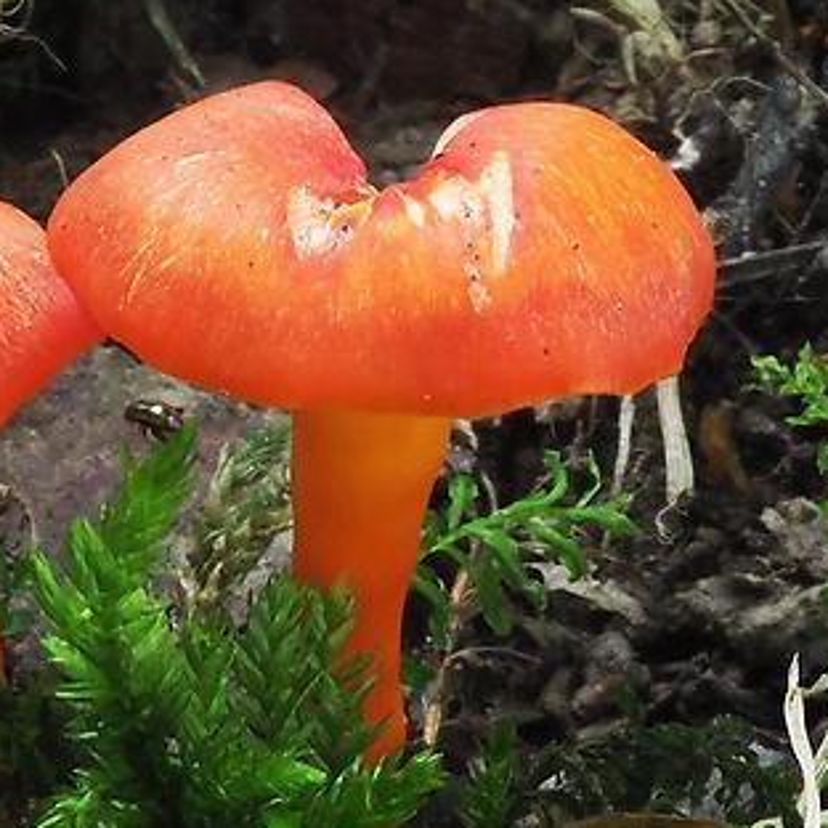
- What's the range from the camera to point column 415, row 348?
- 10.3 centimeters
- What's the depth to the waxcap mushroom at pixel column 383, row 306?
- 10.4 centimeters
- How far off is point column 46, row 348 from whoever took this picture?
- 11.6 centimeters
- So how far away from us is point column 208, row 818 in this picture?
- 11.4 centimeters
- what is distance of point column 319, row 428 to the camera
- 11.7 centimeters
